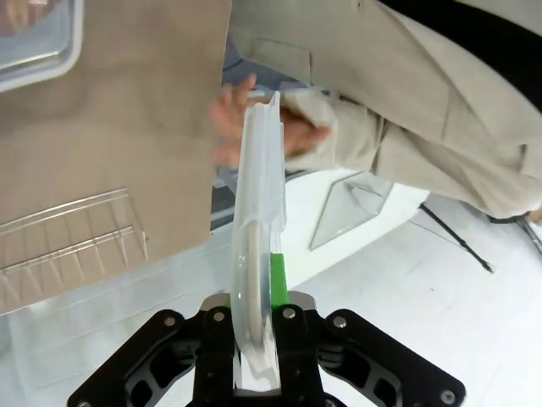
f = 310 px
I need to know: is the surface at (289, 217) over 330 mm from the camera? Yep
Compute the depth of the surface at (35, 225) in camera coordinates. ~384 mm
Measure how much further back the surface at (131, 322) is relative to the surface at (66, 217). ~1038 mm
